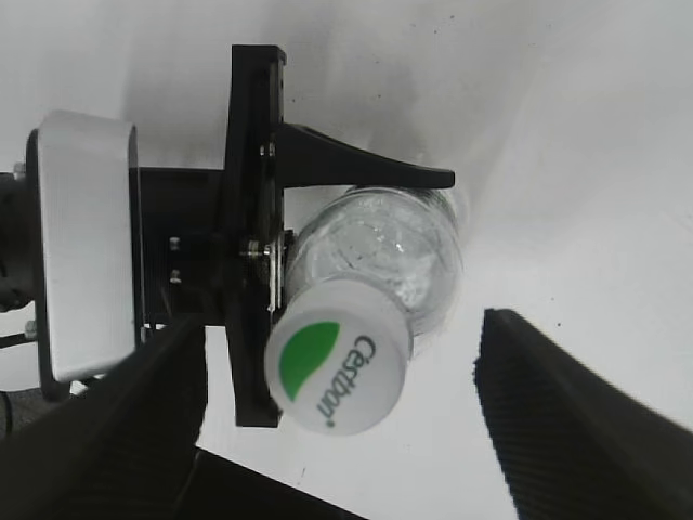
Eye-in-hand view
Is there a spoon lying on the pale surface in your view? No, there is no spoon on the surface.
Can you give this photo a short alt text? Black gripper beside a clear container with a white lid
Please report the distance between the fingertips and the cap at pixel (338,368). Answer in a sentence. The separation between the fingertips and the cap at pixel (338,368) measures 1.0 centimeters.
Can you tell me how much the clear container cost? I can't tell what it cost from this photo.
